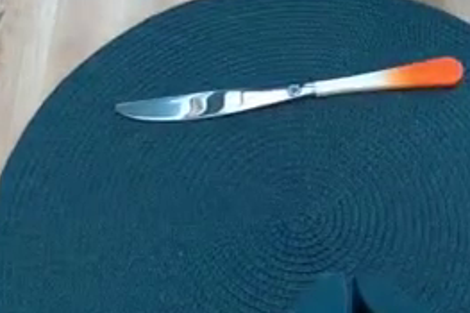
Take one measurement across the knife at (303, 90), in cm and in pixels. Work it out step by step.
Physical size ≈ 23.2 cm
Edges: (121, 113), (463, 70)
Size in the image = √((463 − 121)² + (113 − 70)²) = 345 px
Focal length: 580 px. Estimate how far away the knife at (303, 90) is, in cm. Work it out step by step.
Depth = focal length × physical size ÷ size in the image = 580 × 23.2 ÷ 345 = 39.0 cm
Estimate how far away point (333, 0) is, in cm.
42.5
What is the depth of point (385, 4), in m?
0.423
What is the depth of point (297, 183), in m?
0.359
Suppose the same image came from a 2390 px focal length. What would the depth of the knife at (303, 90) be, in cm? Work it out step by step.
Depth = focal length × physical size ÷ size in the image = 2390 × 23.2 ÷ 345 = 160.7 cm
